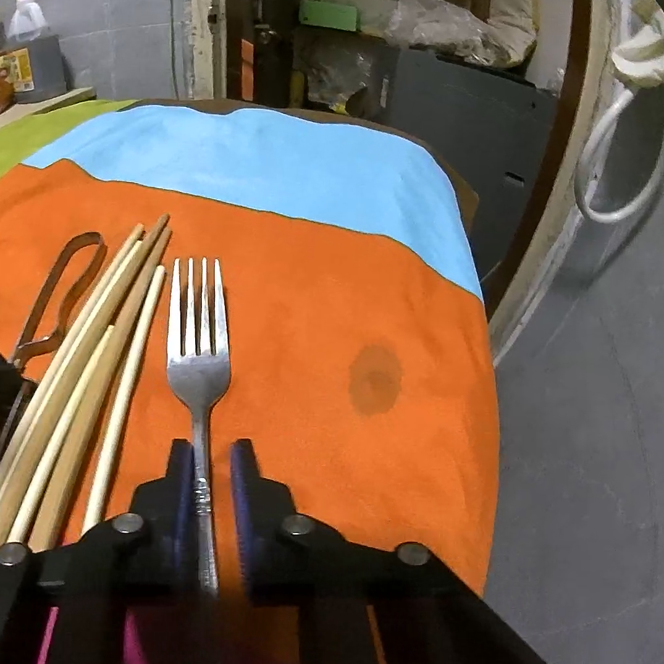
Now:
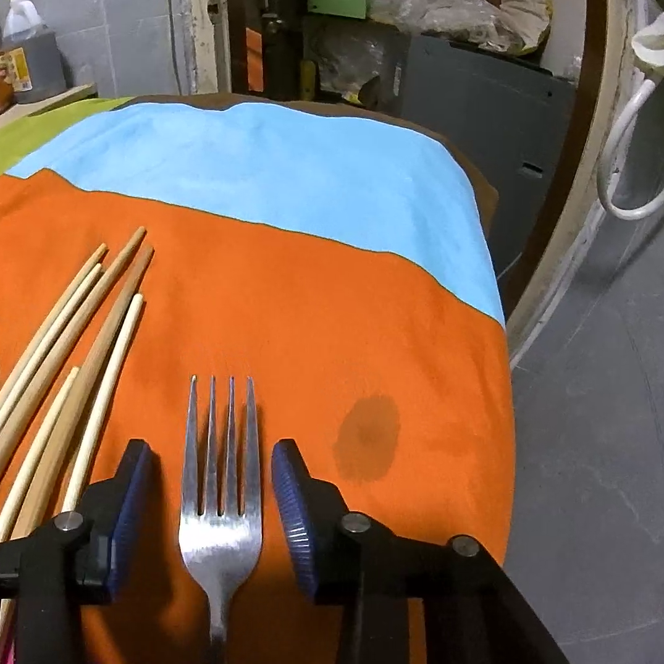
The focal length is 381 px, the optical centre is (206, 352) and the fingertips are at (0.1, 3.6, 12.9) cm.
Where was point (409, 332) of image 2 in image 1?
[402, 302]
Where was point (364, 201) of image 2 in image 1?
[357, 193]
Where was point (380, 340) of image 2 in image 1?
[378, 307]
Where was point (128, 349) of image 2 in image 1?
[154, 312]
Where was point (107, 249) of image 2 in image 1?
[142, 229]
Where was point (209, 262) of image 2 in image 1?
[224, 243]
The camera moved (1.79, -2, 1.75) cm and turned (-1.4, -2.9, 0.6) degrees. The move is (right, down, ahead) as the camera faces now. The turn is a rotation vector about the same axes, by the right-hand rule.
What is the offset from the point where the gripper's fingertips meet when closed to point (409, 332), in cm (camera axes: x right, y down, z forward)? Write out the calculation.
Match in image 1: (402, 302)
Lens distortion: too large to triangulate
Depth ≈ 13.6 cm
Right of the camera ≈ 8.1 cm
Down from the camera ≈ -0.8 cm
Offset = (right, down, depth) - fingertips = (8.1, -0.8, 13.6) - (0.1, 3.6, 12.9) = (8.0, -4.4, 0.7) cm
Between the fingers? no
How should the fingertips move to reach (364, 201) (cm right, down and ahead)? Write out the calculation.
Match in image 1: (357, 193)
Lens distortion: too large to triangulate
Depth ≈ 18.7 cm
Right of the camera ≈ 8.8 cm
Down from the camera ≈ -8.4 cm
Offset = (right, down, depth) - fingertips = (8.8, -8.4, 18.7) - (0.1, 3.6, 12.9) = (8.7, -12.0, 5.8) cm
Between the fingers? no
